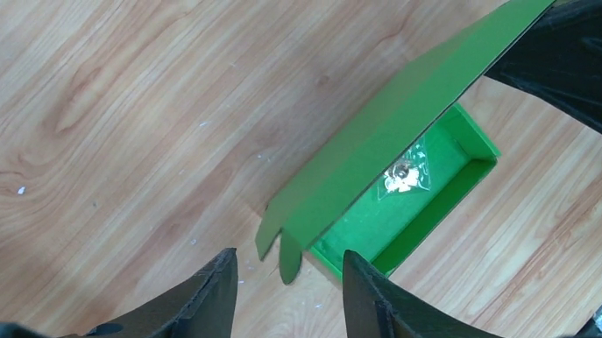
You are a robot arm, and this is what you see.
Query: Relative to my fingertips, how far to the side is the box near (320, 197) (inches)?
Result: 0.5 in right.
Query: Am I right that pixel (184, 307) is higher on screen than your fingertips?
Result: No.
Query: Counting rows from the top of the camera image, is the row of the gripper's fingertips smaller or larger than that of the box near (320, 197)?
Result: Larger.
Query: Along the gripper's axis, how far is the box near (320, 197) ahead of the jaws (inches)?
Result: Approx. 0.6 in.
